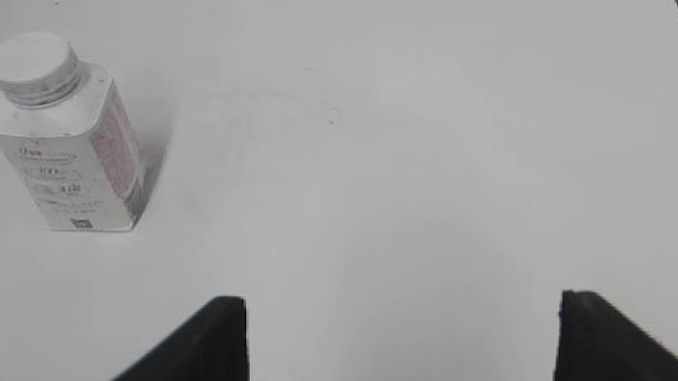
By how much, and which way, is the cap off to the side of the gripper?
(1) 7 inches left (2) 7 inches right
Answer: 1
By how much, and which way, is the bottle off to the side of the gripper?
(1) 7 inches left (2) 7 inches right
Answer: 1
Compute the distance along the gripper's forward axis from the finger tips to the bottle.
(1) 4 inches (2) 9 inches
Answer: 2
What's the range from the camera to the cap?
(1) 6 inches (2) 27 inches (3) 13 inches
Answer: 3
